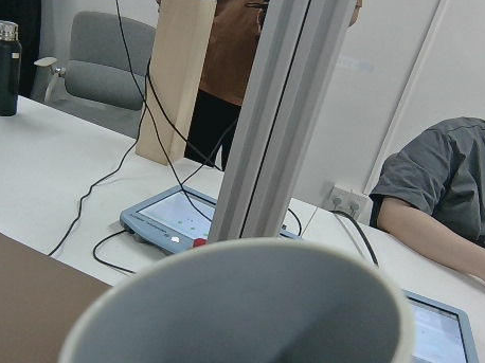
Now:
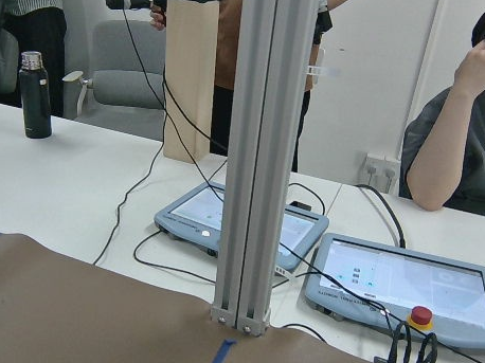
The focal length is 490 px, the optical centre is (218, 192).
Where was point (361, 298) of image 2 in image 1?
hidden
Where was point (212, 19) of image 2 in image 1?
[206, 19]
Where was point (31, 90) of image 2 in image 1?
[0, 63]
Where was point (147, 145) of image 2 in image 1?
[119, 140]
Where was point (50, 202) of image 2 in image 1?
[5, 184]
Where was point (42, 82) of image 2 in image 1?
[15, 55]
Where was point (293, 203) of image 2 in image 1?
hidden
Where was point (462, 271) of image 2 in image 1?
[438, 312]
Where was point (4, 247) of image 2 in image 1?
out of view
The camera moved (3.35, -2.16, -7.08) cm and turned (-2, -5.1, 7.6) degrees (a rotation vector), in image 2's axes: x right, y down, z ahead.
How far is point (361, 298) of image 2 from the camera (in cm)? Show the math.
Same point in image 1: hidden, so can't triangulate
Estimated depth ≈ 75.6 cm
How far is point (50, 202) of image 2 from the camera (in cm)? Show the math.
Same point in image 1: (5, 184)
Lens distortion: small
With the camera's turn undone = (5, 184) rotated by (2, 5.1, -7.6) degrees = (55, 192)
Parallax in y = 192 − 202 = -10 px
Pixels from centre = 192 − 192 = 0 px
Depth = (focal length × move down − pixels from centre × move ahead) ÷ parallax = (490 × (-2.16) − 0 × (-7.08)) ÷ (-10) = (-1058.4 − 0) ÷ (-10) = -1058.4 ÷ (-10) = 105.8 cm
